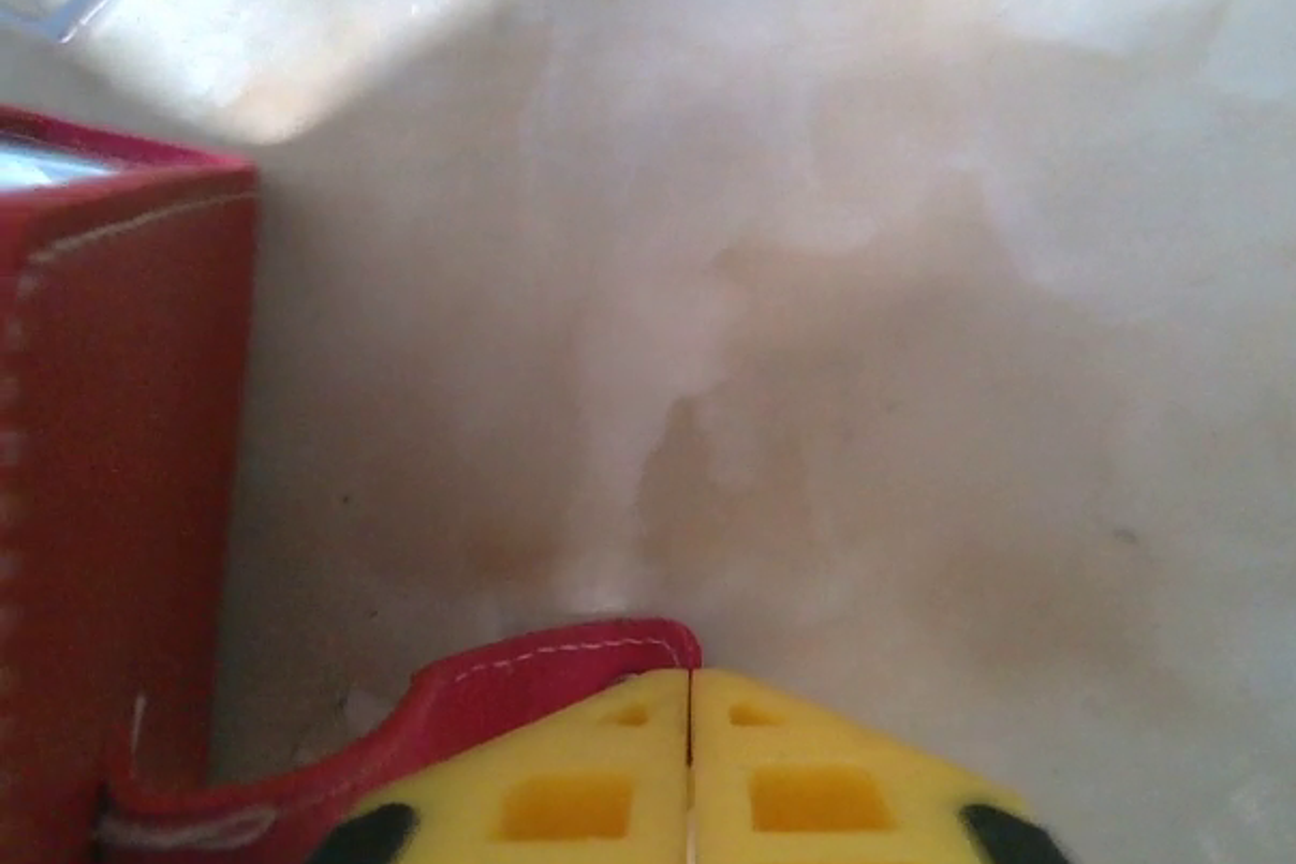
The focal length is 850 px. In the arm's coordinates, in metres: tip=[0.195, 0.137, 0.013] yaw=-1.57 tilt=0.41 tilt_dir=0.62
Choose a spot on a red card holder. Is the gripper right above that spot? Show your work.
Red card holder: pixel (125, 266)
Where the gripper would land: (703, 692)
Offset right in the image ≈ -0.044 m
Offset up in the image ≈ 0.048 m
Image right, in the arm's axes = (cos(yaw), sin(yaw)) = (cos(-1.57), sin(-1.57)) = (0.001, -1.000)
Image up, in the arm's axes = (-sin(yaw), cos(yaw)) = (1.000, 0.001)
Move = offset right · image right + offset up · image up = -0.044 · (0.001, -1.000) + 0.048 · (1.000, 0.001) = (0.048, 0.044) m
Goal = tip + move = (0.195, 0.137) + (0.048, 0.044) = (0.243, 0.181) m
Length of the move = √(0.048² + 0.044²) = 0.065 m
Lined up (within 0.02 m)? 0.065 ≥ 0.02, so no
